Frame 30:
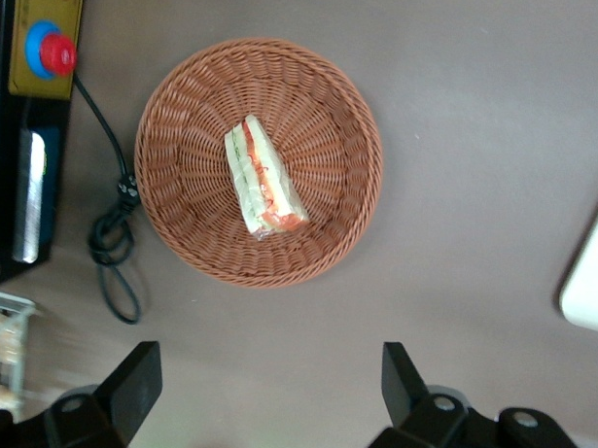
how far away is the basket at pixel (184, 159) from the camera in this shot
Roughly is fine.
19 inches.
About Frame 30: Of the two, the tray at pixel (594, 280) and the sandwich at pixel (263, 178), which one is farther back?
The tray.
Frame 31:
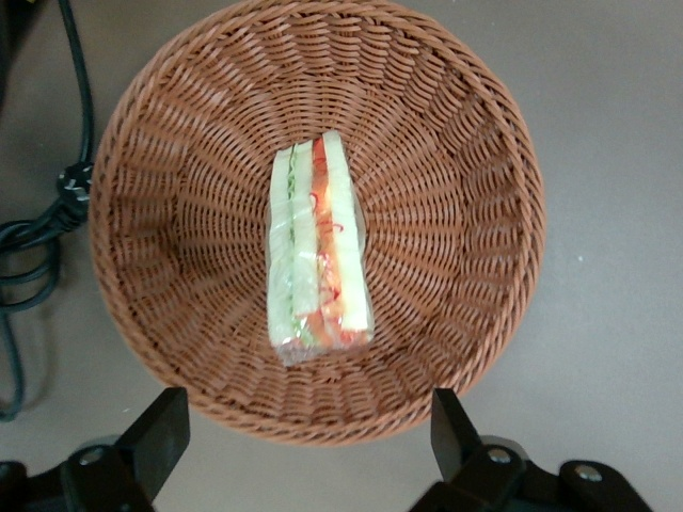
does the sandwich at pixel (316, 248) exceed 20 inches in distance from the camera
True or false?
False.
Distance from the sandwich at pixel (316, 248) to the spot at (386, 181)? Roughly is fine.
4 inches.
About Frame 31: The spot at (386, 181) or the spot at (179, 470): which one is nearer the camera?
The spot at (386, 181).
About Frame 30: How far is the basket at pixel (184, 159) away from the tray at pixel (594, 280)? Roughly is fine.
23 inches.
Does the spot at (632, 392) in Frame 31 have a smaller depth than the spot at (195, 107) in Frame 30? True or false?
True.
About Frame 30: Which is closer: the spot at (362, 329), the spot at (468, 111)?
The spot at (468, 111).
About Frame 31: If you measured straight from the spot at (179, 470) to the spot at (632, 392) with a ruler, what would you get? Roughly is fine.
15 inches.
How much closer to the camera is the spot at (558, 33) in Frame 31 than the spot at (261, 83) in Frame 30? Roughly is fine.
6 inches.
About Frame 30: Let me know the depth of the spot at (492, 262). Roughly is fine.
20 inches.
